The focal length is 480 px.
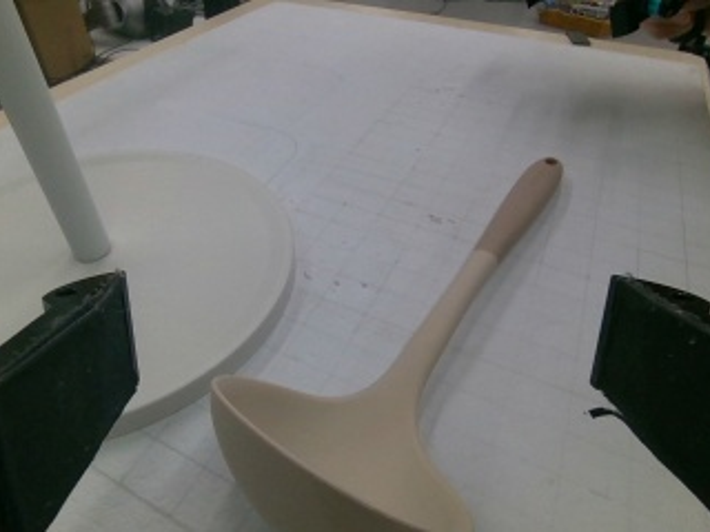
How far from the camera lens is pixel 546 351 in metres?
0.228

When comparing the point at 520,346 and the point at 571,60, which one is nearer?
the point at 520,346

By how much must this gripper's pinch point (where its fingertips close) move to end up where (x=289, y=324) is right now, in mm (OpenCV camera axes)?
(-32, 21, 115)

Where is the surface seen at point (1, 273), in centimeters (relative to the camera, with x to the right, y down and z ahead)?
(-17.8, 0.4, 22.6)

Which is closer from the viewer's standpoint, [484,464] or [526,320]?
[484,464]

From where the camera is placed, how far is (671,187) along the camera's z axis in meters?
0.341

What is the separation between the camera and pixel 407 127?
1.272 feet

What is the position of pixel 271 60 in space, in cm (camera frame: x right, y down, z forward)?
(-8.6, -21.0, 48.5)

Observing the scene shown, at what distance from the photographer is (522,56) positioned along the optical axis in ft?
1.704

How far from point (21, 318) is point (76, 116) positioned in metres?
0.239

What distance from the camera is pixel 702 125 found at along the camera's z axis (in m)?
0.413

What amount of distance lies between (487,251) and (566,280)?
44 millimetres

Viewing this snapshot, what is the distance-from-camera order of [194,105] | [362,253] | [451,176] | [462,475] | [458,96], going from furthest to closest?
[458,96] → [194,105] → [451,176] → [362,253] → [462,475]

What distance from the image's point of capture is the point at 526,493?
0.586 feet

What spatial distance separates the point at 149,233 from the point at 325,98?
22.7cm

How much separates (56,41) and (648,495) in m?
2.400

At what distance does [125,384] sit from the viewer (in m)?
0.083

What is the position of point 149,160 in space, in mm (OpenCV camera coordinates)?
(-137, -70, 310)

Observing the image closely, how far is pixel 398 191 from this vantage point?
0.319m

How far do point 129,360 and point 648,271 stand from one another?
0.906 ft

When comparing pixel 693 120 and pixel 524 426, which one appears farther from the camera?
pixel 693 120

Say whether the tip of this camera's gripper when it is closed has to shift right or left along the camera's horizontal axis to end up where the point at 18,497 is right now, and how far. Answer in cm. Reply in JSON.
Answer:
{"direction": "left", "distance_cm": 4.0}

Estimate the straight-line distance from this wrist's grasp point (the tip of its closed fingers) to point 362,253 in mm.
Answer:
158

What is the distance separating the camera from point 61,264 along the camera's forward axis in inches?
9.18

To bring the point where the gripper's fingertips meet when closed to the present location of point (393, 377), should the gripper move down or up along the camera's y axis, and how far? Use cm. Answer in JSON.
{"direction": "down", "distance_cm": 3.9}

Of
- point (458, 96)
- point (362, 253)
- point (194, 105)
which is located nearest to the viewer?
point (362, 253)

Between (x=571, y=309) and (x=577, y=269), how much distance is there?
1.31 inches
